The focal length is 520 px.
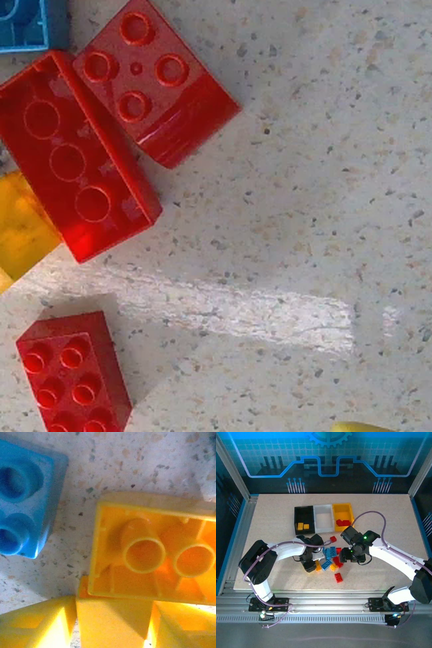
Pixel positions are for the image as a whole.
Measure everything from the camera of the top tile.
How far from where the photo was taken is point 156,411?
21.6cm

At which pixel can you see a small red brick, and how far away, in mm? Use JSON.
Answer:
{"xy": [72, 375], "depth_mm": 193}

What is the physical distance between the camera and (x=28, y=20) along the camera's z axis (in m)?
0.166

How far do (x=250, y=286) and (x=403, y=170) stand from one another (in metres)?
0.066

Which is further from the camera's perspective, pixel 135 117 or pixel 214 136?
pixel 214 136

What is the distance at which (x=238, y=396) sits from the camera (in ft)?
0.693

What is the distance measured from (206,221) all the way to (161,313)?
0.042 meters

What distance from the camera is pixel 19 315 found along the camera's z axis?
210 millimetres

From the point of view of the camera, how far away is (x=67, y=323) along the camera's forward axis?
20.0cm

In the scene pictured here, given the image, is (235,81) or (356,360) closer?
(235,81)

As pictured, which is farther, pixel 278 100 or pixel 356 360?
pixel 356 360

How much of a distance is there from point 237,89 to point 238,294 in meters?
0.075

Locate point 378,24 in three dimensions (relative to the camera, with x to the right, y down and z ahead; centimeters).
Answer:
(5.0, -5.9, 17.4)

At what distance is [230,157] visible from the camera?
0.615 ft

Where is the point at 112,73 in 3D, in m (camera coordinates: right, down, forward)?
(-0.032, -0.044, 0.161)

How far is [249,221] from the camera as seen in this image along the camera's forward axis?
19.3 cm

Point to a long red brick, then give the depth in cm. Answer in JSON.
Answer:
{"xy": [72, 171], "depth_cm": 17.0}

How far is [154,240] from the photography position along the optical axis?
0.197 meters
